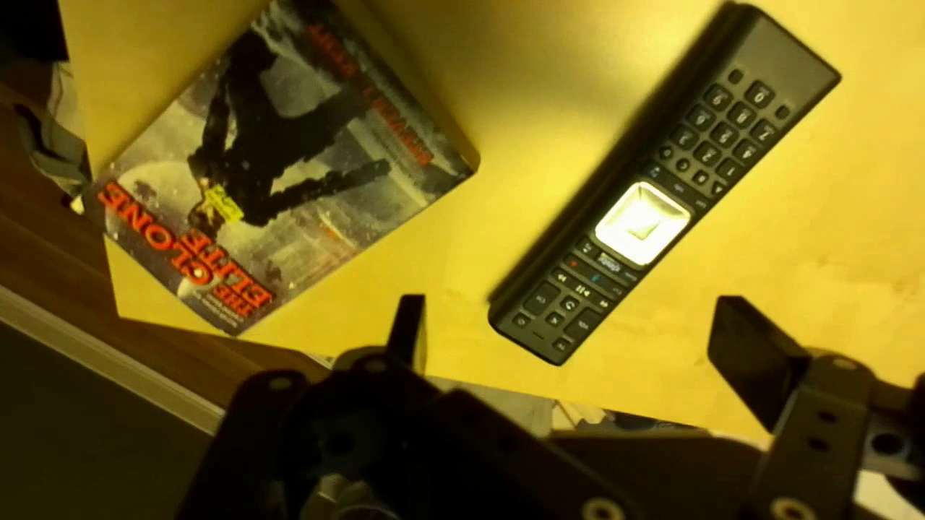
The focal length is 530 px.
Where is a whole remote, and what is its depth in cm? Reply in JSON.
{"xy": [661, 166], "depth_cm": 22.2}
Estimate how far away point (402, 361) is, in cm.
12.3
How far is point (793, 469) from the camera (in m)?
0.077
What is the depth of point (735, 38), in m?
0.200
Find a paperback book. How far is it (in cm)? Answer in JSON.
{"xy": [274, 166], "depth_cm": 24.0}
